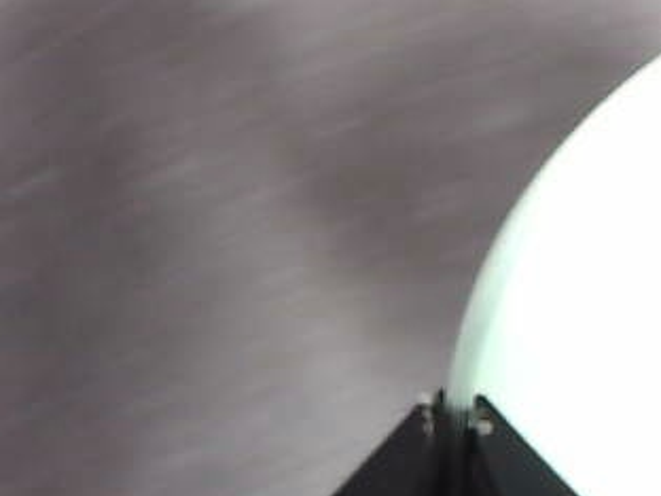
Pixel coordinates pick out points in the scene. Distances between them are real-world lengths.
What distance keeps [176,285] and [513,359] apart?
178mm

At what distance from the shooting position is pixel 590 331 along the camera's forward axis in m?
0.16

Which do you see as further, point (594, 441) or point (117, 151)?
point (117, 151)

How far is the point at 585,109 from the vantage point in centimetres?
33.6

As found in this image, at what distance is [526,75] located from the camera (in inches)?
13.25

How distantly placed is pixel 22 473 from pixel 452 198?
155 millimetres

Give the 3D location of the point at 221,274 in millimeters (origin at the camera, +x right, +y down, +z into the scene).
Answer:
(-34, 8, 310)

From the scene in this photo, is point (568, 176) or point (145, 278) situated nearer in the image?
point (568, 176)

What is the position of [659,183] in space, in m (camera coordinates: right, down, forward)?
(0.054, -0.011, 0.153)

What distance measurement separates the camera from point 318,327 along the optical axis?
0.31 metres

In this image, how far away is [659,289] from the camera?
0.16m

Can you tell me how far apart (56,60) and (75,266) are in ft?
0.22

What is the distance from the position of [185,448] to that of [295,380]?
0.124 feet

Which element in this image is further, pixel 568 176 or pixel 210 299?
pixel 210 299

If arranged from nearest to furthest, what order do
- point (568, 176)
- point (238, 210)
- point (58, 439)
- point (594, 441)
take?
point (568, 176) → point (594, 441) → point (58, 439) → point (238, 210)

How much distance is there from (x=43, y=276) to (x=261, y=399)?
0.247 feet

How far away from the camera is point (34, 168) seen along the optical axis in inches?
12.32

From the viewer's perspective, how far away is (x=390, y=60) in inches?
13.09

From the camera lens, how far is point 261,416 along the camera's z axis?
0.30m

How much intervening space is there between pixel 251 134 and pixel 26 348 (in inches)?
3.72

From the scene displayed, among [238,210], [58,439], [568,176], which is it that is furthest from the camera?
[238,210]

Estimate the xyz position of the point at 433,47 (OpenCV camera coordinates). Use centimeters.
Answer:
(3.6, -7.0, 33.5)

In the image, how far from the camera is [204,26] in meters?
0.33
